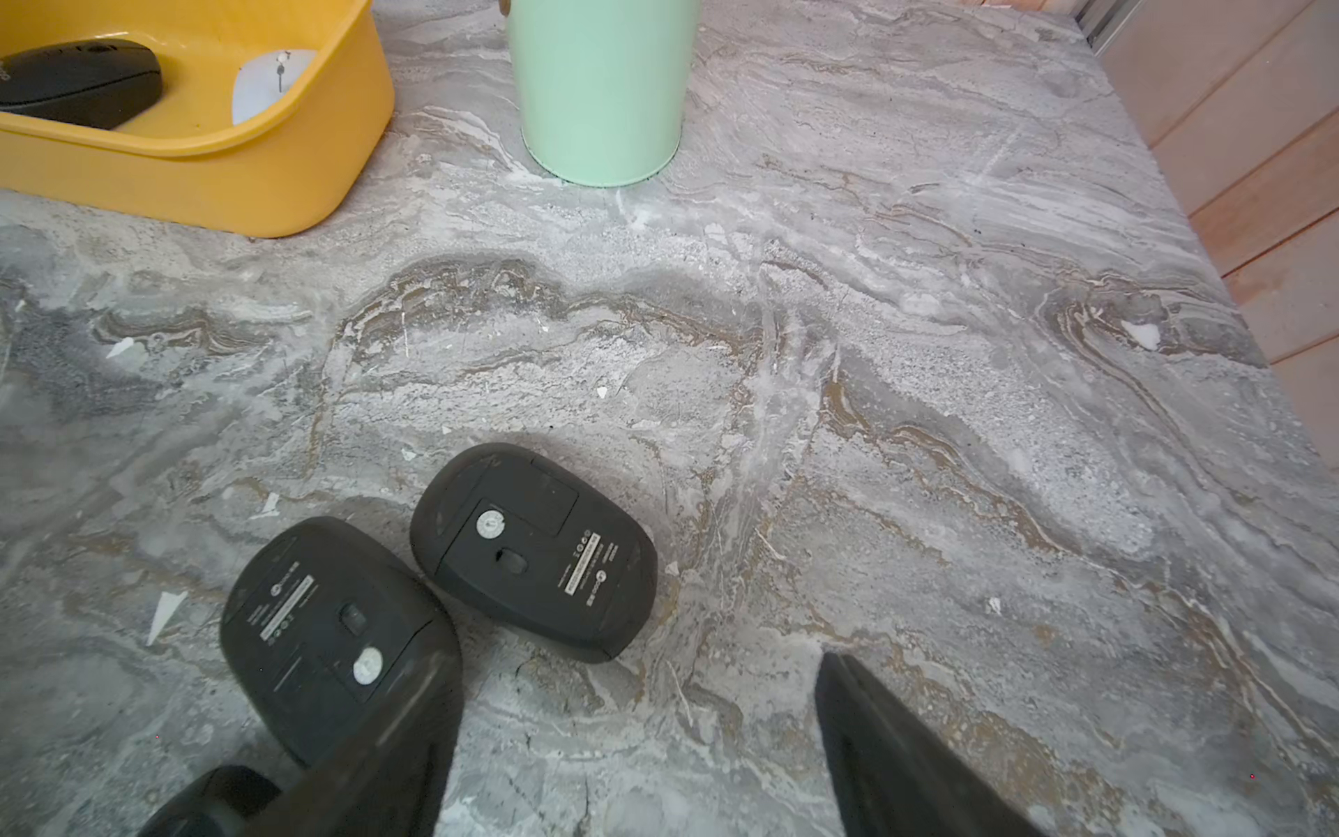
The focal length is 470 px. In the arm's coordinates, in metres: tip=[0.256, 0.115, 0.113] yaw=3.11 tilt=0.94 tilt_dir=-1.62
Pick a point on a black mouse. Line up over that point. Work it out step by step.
Black mouse: at (523, 542)
Going straight down, the gripper lands at: (636, 674)
Gap right in the image: about -0.045 m
Gap up in the image: about 0.042 m
Image right, in the arm's axes = (cos(yaw), sin(yaw)) = (cos(3.11), sin(3.11)) = (-1.000, 0.032)
Image up, in the arm's axes = (-sin(yaw), cos(yaw)) = (-0.032, -1.000)
Move = gap right * image right + gap up * image up = -0.045 * (-1.000, 0.032) + 0.042 * (-0.032, -1.000) = (0.044, -0.043) m
Goal = tip + move = (0.256, 0.115) + (0.044, -0.043) = (0.300, 0.072) m
Length of the move = sqrt(0.044^2 + (-0.043)^2) = 0.062 m
Lined up already (within 0.02 m)? 0.062 >= 0.02, so no
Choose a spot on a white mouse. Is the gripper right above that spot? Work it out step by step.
White mouse: at (267, 77)
Going straight down, the gripper lands at: (636, 674)
Gap right in the image: about -0.229 m
Gap up in the image: about 0.296 m
Image right, in the arm's axes = (cos(yaw), sin(yaw)) = (cos(3.11), sin(3.11)) = (-1.000, 0.032)
Image up, in the arm's axes = (-sin(yaw), cos(yaw)) = (-0.032, -1.000)
Move = gap right * image right + gap up * image up = -0.229 * (-1.000, 0.032) + 0.296 * (-0.032, -1.000) = (0.220, -0.303) m
Goal = tip + move = (0.256, 0.115) + (0.220, -0.303) = (0.476, -0.188) m
Length of the move = sqrt(0.220^2 + (-0.303)^2) = 0.374 m
Lined up (within 0.02 m)? 0.374 >= 0.02, so no
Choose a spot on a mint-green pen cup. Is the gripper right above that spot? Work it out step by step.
Mint-green pen cup: at (602, 56)
Going straight down, the gripper lands at: (636, 674)
Gap right in the image: about -0.023 m
Gap up in the image: about 0.260 m
Image right, in the arm's axes = (cos(yaw), sin(yaw)) = (cos(3.11), sin(3.11)) = (-1.000, 0.032)
Image up, in the arm's axes = (-sin(yaw), cos(yaw)) = (-0.032, -1.000)
Move = gap right * image right + gap up * image up = -0.023 * (-1.000, 0.032) + 0.260 * (-0.032, -1.000) = (0.015, -0.261) m
Goal = tip + move = (0.256, 0.115) + (0.015, -0.261) = (0.271, -0.146) m
Length of the move = sqrt(0.015^2 + (-0.261)^2) = 0.261 m
Lined up (within 0.02 m)? 0.261 >= 0.02, so no
